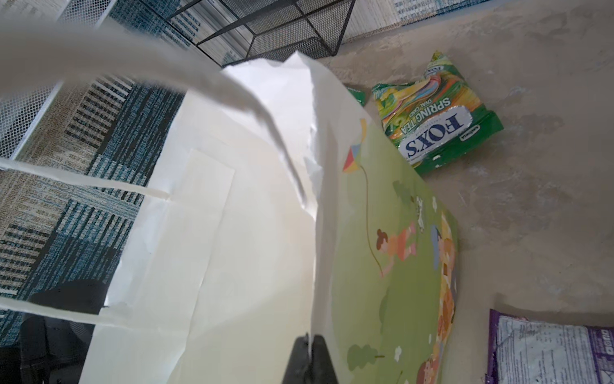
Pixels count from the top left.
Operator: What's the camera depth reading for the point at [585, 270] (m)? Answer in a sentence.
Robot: Looking through the camera, the point at [585, 270] is about 0.237 meters away.
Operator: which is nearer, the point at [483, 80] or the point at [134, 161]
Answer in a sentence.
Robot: The point at [483, 80] and the point at [134, 161] differ in depth, and the closer of them is the point at [483, 80].
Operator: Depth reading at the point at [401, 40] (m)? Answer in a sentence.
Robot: From where the picture was taken, the point at [401, 40] is about 0.494 meters away.
